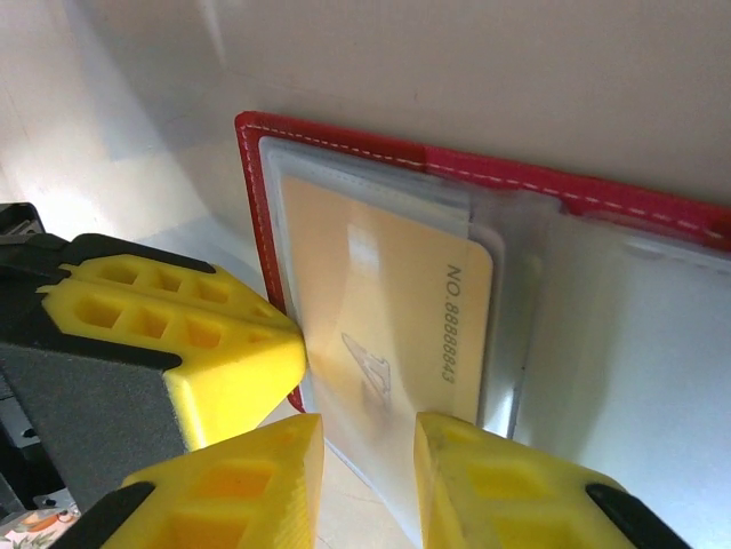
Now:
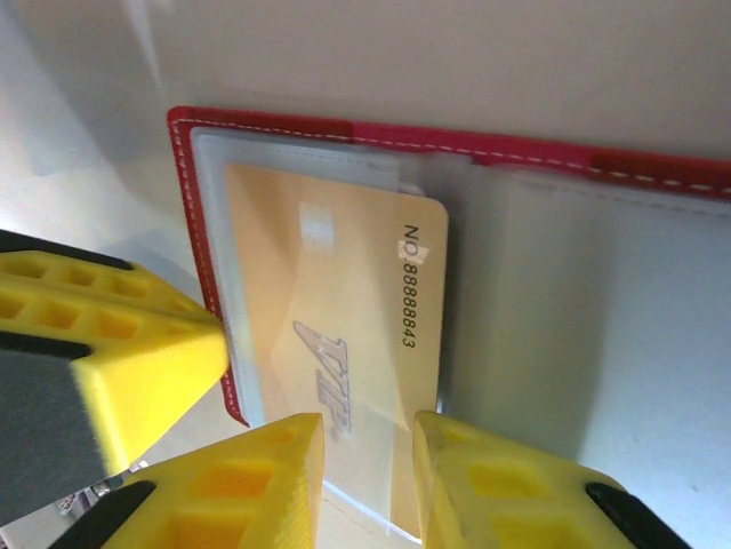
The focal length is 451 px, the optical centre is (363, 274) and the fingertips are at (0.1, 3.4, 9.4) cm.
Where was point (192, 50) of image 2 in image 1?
[265, 51]
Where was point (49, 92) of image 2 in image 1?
[123, 88]
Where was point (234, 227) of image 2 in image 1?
[296, 237]
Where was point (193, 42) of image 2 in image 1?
[267, 43]
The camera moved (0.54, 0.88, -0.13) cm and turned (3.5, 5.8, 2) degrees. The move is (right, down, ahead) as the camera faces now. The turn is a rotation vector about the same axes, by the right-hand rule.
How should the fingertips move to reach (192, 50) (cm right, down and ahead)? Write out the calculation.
Same point in image 1: (265, 51)
Lens distortion: small
With the camera's turn undone = (265, 51) rotated by (-3.5, -5.8, -2) degrees = (212, 83)
Parallax in y = 83 − 50 = 33 px
Pixels from centre = 83 − 274 = -191 px
Depth = (focal length × move down − pixels from centre × move ahead) / parallax = (451 × 0.88 − (-191) × (-0.13)) / 33 = (396.88 − 24.83) / 33 = 372.05 / 33 = 11.3 cm
Right of the camera = (x − centre x) × depth / focal length = (192 − 363) × 11.3 / 451 = -4.3 cm
Down from the camera = (y − centre y) × depth / focal length = (50 − 274) × 11.3 / 451 = -5.6 cm
From the fingertips = (right, down, depth) − fingertips = (-4.3, -5.6, 11.3) − (0.1, 3.4, 9.4) = (-4.4, -9.0, 1.9) cm
Would the fingertips close on that exact spot? no
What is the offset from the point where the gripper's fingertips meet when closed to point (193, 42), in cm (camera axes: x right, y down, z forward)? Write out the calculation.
Same point in image 1: (267, 43)
Lens distortion: small
With the camera's turn undone = (267, 43) rotated by (-3.5, -5.8, -2) degrees = (214, 75)
Parallax in y = 75 − 42 = 33 px
Pixels from centre = 75 − 274 = -199 px
Depth = (focal length × move down − pixels from centre × move ahead) / parallax = (451 × 0.88 − (-199) × (-0.13)) / 33 = (396.88 − 25.87) / 33 = 371.01 / 33 = 11.2 cm
Right of the camera = (x − centre x) × depth / focal length = (193 − 363) × 11.2 / 451 = -4.2 cm
Down from the camera = (y − centre y) × depth / focal length = (42 − 274) × 11.2 / 451 = -5.8 cm
From the fingertips = (right, down, depth) − fingertips = (-4.2, -5.8, 11.2) − (0.1, 3.4, 9.4) = (-4.3, -9.2, 1.8) cm
Would the fingertips close on that exact spot? no
